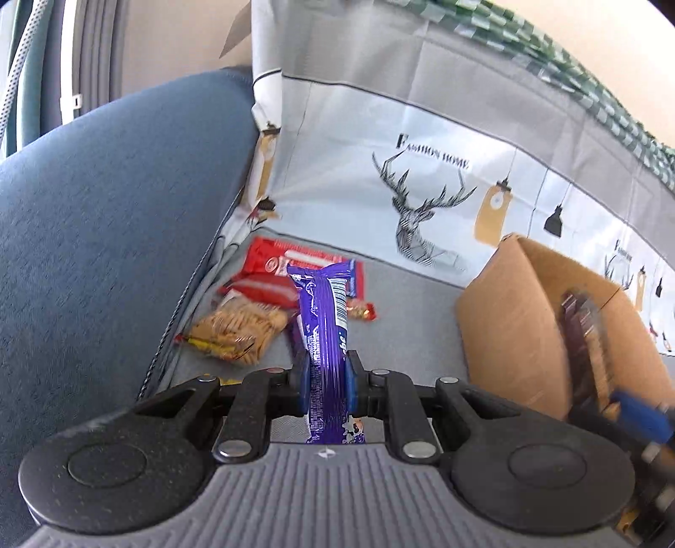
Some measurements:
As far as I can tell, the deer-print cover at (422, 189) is 0.48 m from the camera.
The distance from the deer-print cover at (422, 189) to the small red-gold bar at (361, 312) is 0.26 m.
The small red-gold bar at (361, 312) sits 0.34 m from the camera.
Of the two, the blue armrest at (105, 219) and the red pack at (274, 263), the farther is the red pack.
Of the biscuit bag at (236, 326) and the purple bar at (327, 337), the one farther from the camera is the biscuit bag.
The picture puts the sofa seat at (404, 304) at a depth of 0.38 m.
